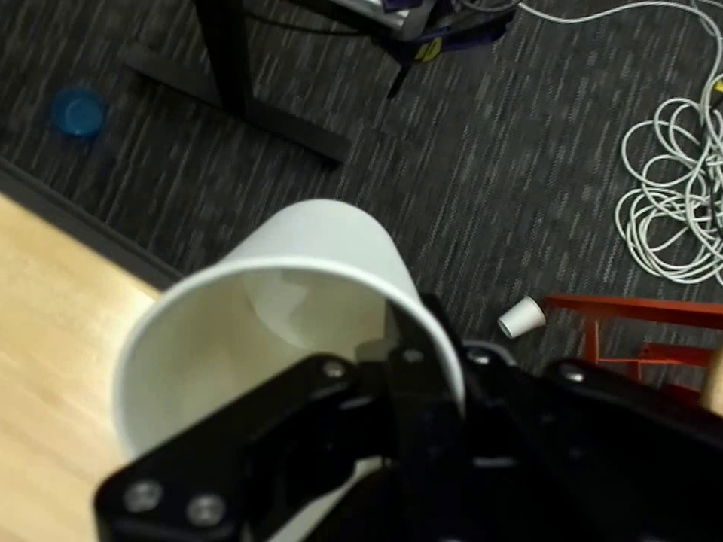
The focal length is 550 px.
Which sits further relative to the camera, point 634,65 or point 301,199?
point 634,65

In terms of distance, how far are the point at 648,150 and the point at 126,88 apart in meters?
1.405

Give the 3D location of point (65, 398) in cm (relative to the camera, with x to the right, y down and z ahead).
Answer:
(-20.1, 8.7, 36.1)

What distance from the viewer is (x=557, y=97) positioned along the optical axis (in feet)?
5.144

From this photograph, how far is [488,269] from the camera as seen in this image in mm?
1496

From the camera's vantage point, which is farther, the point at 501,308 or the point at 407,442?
the point at 501,308

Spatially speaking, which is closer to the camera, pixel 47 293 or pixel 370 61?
pixel 47 293

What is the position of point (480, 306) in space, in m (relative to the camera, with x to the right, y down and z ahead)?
(0.311, 0.092, 1.483)

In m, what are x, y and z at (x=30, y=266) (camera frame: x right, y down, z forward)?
(-0.228, -0.003, 0.364)

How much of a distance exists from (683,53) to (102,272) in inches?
69.84

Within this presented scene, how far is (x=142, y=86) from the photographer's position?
1.348 metres

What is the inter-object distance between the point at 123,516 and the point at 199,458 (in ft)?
0.051

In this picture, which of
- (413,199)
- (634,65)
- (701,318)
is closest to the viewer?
(701,318)

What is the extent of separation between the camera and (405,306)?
126mm

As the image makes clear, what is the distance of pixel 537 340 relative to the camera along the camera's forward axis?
1.493m

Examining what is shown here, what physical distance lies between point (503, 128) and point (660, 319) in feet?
2.243

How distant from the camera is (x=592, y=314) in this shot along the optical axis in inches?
51.62

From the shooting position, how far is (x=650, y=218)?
1571 mm

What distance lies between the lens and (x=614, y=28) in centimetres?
161.3

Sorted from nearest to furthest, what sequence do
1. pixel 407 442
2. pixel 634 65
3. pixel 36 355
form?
pixel 407 442
pixel 36 355
pixel 634 65

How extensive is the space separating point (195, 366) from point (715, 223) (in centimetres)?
176.3

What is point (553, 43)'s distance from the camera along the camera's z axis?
157.9 centimetres

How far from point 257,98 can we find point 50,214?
0.579 meters
